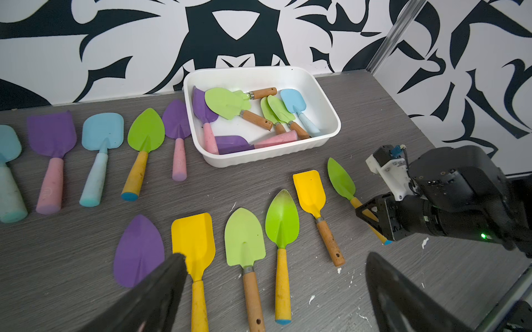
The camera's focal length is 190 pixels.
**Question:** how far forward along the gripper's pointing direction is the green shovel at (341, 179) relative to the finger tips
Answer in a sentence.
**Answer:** Looking down the gripper's axis, the fingertips are behind the green shovel at (341, 179) by 32.3 centimeters.

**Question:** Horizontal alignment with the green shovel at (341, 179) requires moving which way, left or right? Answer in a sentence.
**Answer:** To center on the green shovel at (341, 179), the arm must translate right.

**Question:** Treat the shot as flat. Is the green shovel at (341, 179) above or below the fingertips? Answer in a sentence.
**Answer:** In the shot, the green shovel at (341, 179) is above the fingertips.

